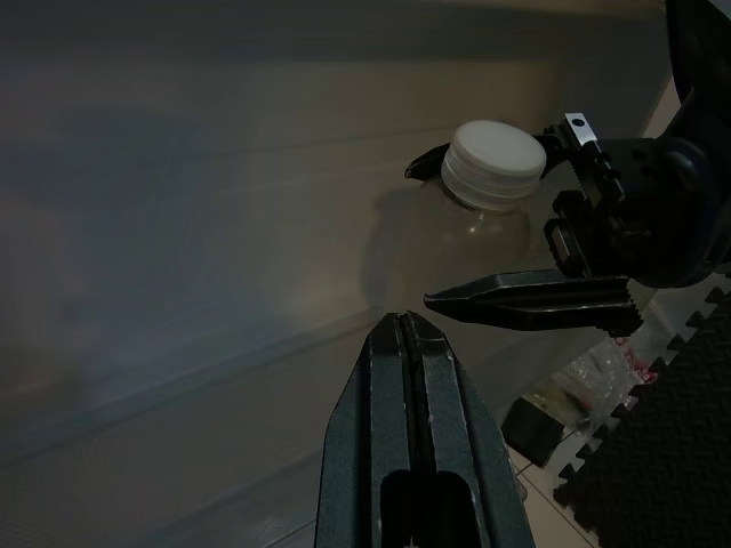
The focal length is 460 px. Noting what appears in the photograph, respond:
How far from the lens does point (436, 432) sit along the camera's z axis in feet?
0.232

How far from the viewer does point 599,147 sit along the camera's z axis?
0.593 feet

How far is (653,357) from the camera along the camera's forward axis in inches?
34.33

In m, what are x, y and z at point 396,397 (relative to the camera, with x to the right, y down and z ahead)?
(0.006, 0.021, 0.077)

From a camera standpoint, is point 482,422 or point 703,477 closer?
point 482,422

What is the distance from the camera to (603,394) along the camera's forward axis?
0.937 m

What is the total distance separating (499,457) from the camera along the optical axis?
0.070 m

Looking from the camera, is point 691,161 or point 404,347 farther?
point 691,161

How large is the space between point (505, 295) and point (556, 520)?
836 millimetres

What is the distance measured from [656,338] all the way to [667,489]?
0.916 feet

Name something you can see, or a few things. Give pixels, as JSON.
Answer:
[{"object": "bottle", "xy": [492, 171]}]

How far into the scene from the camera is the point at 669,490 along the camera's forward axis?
0.753 m

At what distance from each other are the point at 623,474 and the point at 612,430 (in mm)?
74

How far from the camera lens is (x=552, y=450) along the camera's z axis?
2.965 ft

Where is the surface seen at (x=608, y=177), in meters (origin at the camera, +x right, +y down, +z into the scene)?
(0.093, -0.037, 0.172)

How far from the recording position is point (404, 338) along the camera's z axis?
93 mm

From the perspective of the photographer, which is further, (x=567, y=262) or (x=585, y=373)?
(x=585, y=373)

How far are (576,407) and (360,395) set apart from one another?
1.037m
